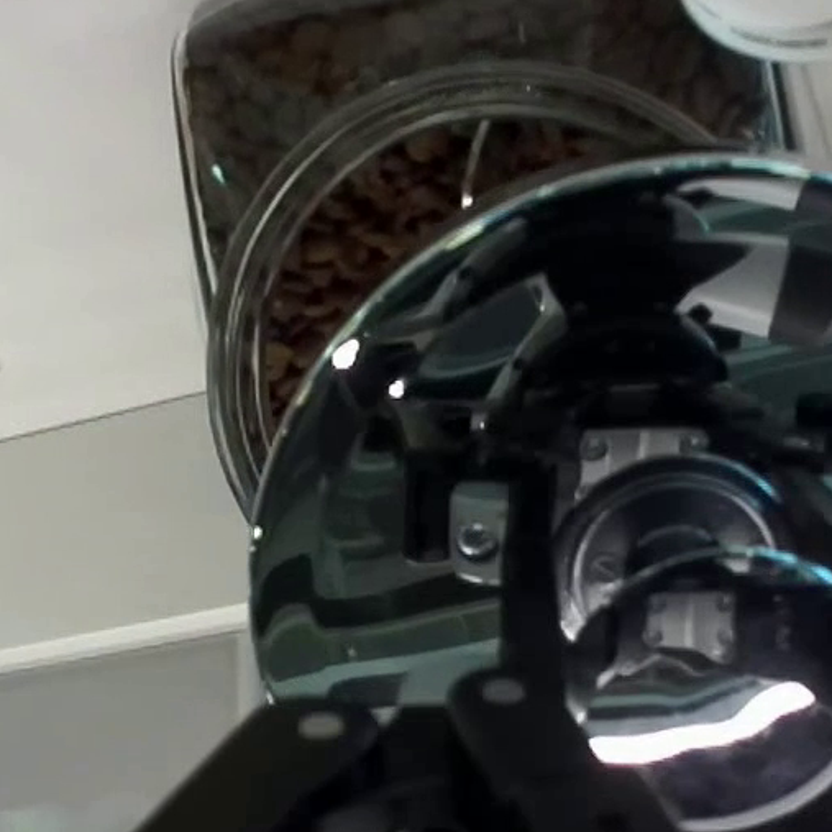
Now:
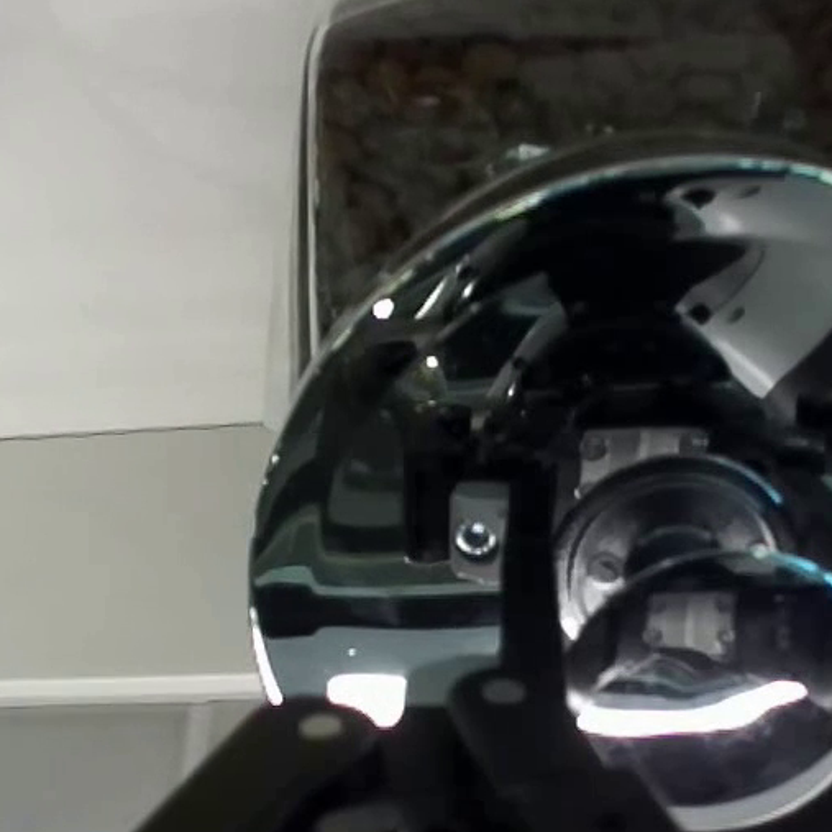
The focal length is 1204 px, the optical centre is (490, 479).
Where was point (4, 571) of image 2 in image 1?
[63, 544]
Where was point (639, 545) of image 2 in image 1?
moved
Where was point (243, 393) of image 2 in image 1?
hidden
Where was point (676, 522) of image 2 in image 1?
moved
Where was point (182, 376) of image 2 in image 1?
[181, 348]
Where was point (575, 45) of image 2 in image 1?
[380, 9]
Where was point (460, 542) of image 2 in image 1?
moved
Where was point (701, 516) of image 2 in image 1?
moved
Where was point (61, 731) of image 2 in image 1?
[133, 671]
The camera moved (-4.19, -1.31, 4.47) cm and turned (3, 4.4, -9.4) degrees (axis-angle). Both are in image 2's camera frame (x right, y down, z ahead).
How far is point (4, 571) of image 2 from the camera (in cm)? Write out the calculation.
Match in image 1: (63, 544)
Lens distortion: small
Corrected for the turn = (63, 544) rotated by (-3, -4.4, 9.4) degrees = (-56, 529)
Parallax in x = -56 - 4 = -60 px
Pixels from centre = -56 - 490 = -546 px
Depth = (focal length * move right - pixels from centre * move ahead) / parallax = (1204 * (-4.19) - (-546) * 4.47) / (-60) = (-5044.76 - (-2440.62)) / (-60) = -2604.14 / (-60) = 43.4 cm
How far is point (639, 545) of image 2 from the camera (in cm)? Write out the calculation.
Match in image 1: it moved, so can't triangulate
Depth ~ 16.8 cm
